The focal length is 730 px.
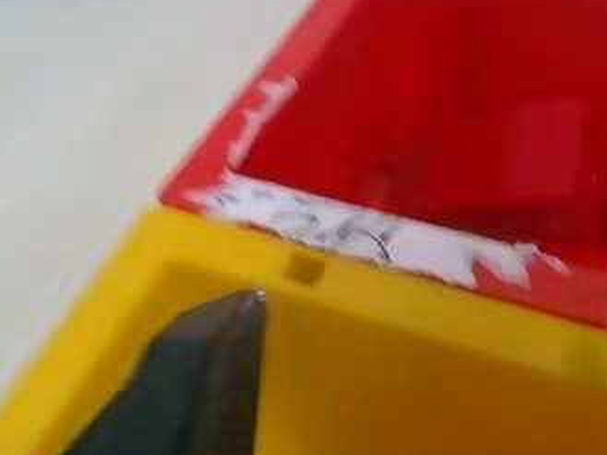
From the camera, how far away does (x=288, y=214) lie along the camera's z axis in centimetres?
13.8

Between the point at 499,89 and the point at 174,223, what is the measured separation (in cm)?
11.3

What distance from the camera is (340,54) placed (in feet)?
0.583

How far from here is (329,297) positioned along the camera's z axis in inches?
4.94

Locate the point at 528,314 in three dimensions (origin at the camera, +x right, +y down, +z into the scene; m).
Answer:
(0.037, 0.014, 0.118)

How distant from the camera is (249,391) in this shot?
0.095 metres

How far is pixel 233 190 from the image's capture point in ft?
0.473

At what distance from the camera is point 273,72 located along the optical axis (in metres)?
0.165

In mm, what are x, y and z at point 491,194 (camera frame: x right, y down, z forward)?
(50, -9, 190)

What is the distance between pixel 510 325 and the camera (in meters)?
0.117

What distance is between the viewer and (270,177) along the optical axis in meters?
0.161

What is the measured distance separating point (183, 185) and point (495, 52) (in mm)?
104

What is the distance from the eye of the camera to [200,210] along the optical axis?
0.142 metres

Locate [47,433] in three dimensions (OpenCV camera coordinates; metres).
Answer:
(-0.041, 0.033, 0.120)

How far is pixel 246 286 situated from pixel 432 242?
34 mm

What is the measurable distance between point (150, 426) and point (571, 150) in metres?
0.150
